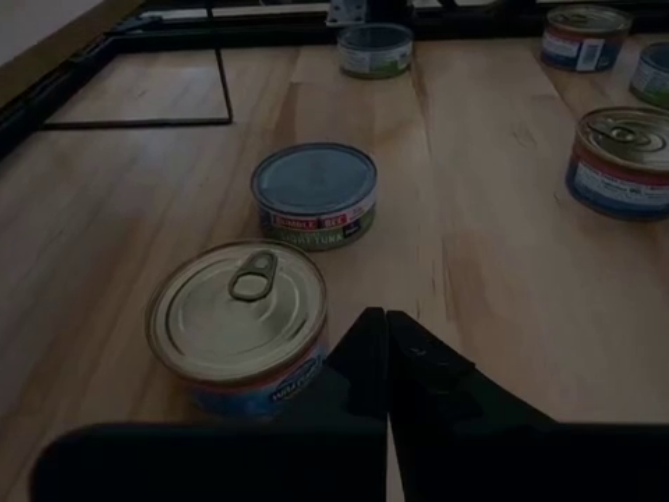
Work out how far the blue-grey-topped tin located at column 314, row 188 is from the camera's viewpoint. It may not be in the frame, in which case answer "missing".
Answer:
29.8 cm
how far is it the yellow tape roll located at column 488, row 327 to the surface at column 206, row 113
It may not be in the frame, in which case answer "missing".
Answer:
missing
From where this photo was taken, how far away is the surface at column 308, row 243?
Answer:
29.4 cm
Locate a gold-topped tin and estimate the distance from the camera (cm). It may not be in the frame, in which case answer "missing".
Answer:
column 237, row 314, 21.6 cm
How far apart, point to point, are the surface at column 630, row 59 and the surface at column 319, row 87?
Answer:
34.8 cm
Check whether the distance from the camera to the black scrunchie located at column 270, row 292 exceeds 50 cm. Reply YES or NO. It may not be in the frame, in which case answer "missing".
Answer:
missing
